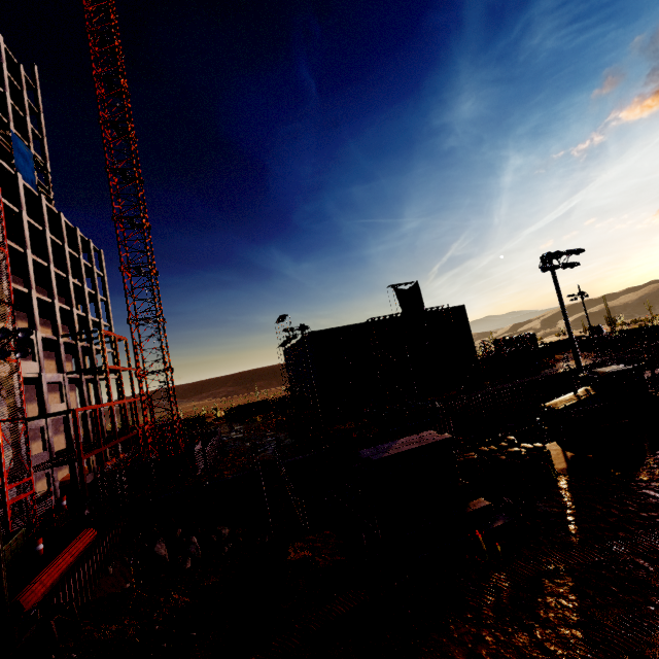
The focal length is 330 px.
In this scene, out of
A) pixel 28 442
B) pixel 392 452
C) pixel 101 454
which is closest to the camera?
pixel 392 452

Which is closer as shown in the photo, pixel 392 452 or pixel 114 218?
pixel 392 452

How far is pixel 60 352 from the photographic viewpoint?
3438 cm

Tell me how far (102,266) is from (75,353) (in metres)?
19.0

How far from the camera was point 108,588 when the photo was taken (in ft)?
60.9

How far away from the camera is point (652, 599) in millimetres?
8242

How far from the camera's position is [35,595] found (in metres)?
13.8

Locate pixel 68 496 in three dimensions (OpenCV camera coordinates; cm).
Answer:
(-2436, 1562, 3075)

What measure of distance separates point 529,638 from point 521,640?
0.21 metres

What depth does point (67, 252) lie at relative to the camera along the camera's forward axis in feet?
131

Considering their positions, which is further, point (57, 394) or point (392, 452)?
point (57, 394)

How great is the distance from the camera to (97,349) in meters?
45.1

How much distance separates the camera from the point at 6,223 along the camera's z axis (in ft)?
109

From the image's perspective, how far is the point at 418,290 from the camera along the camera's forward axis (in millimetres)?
45312

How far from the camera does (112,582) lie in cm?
1902

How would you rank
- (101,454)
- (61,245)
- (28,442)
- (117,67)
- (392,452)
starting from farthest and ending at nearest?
1. (61,245)
2. (117,67)
3. (101,454)
4. (28,442)
5. (392,452)

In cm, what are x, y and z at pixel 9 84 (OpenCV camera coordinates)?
(-4218, -3226, 4347)

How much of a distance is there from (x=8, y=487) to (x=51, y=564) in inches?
309

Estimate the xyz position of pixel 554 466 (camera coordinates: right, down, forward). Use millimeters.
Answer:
(11277, 6890, 16516)

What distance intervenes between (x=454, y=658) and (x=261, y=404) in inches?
2385

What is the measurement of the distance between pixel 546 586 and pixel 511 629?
6.41 ft

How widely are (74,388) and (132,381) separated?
875 cm
